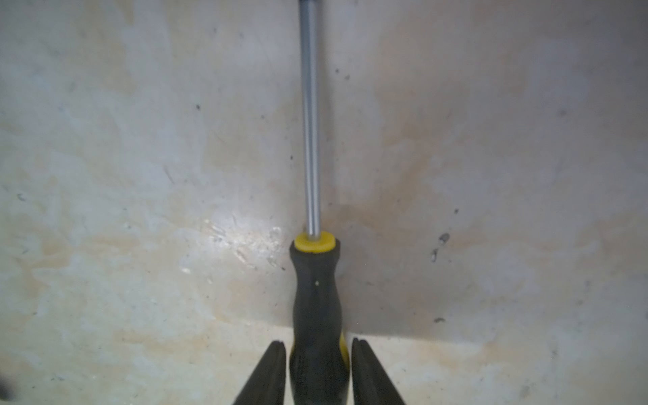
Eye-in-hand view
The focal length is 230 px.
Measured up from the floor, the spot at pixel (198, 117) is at 0 centimetres.
